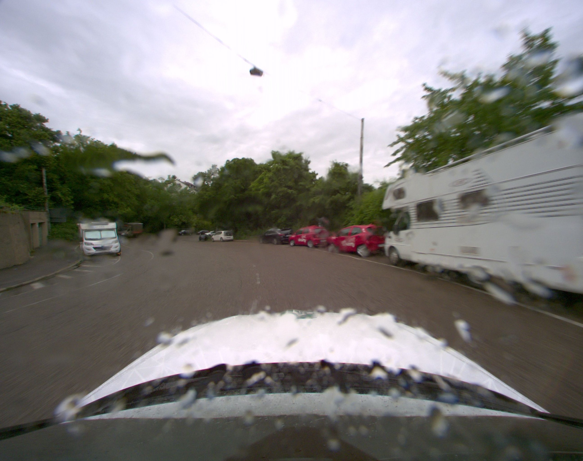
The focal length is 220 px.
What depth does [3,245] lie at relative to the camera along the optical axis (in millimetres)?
11914

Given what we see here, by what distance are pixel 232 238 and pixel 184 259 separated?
56.1ft

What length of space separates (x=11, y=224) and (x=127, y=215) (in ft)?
111

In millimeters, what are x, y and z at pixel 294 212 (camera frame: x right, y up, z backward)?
(-159, 1907, -25796)

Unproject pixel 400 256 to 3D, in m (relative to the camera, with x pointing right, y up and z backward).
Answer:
(3.75, -0.98, -7.84)

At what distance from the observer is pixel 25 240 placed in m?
14.7

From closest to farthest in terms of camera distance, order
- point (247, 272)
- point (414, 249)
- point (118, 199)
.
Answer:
point (414, 249), point (247, 272), point (118, 199)

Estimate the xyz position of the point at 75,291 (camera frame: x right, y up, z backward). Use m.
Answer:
(-6.71, -1.87, -6.63)

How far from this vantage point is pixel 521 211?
3872mm

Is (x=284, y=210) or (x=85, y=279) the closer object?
(x=85, y=279)

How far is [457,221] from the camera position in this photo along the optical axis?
5.12m

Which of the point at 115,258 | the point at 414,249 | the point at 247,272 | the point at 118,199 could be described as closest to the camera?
the point at 414,249

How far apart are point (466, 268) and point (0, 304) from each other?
11480 mm

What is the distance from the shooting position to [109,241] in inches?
637

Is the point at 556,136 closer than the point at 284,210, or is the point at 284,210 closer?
the point at 556,136

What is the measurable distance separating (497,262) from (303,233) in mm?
12076

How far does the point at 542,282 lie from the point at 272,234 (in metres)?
17.2

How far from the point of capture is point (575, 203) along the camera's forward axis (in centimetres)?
322

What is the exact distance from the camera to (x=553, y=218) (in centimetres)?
346

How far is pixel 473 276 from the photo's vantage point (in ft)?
16.3

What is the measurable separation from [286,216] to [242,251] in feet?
38.1

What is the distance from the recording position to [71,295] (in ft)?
20.3

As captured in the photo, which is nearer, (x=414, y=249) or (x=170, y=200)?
(x=414, y=249)
